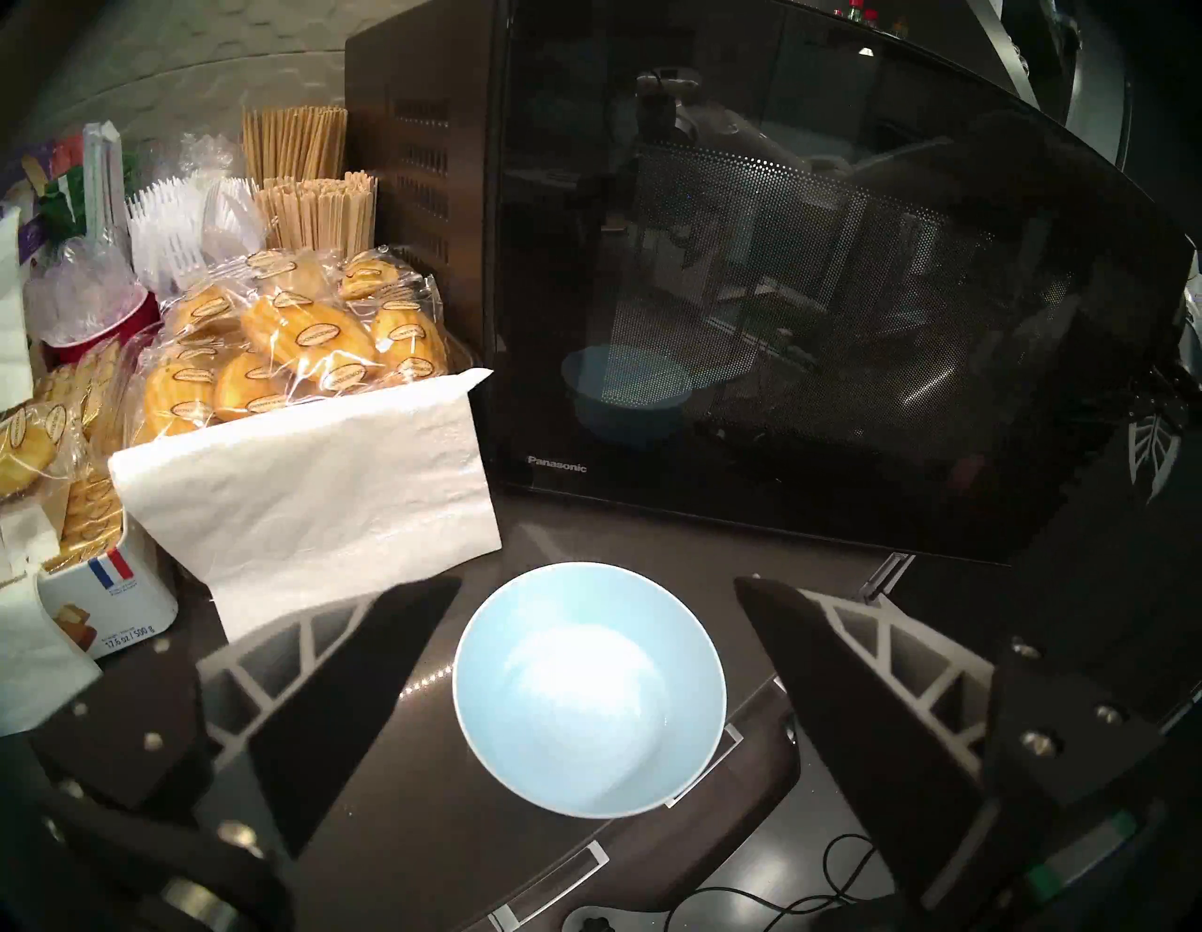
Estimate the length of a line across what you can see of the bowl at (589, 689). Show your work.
Physical size: about 11.9 cm
Edge pixels: (462, 635), (717, 746)
Size in pixels = sqrt((717 - 462)^2 + (746 - 635)^2) = 278 px
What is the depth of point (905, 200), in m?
0.206
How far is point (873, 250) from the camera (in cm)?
22.6
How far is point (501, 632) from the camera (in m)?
0.223
